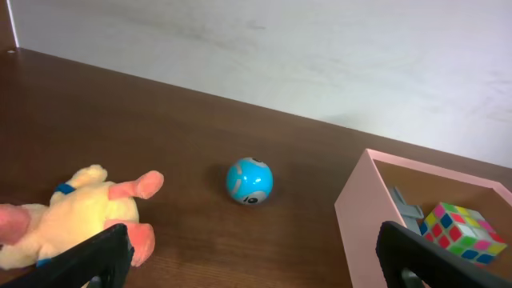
**Question:** If the coloured puzzle cube near (454, 227) rolls and bumps the blue ball near (250, 182), does the blue ball near (250, 182) get pushed left or right as the camera sees it?
**Answer:** left

**Question:** Which side of the blue ball near (250, 182), right or left from the camera's view, is farther from the coloured puzzle cube near (454, 227) for a hand to reach in?
**Answer:** left

**Question:** Dragging both straight at the camera, does the coloured puzzle cube near (454, 227) reach it before the plush near (43, 229)?
**Answer:** no

**Question:** If a photographer sorted just the plush near (43, 229) and the coloured puzzle cube near (454, 227) into near and far layers, would the plush near (43, 229) go in the background or the foreground?
**Answer:** the foreground

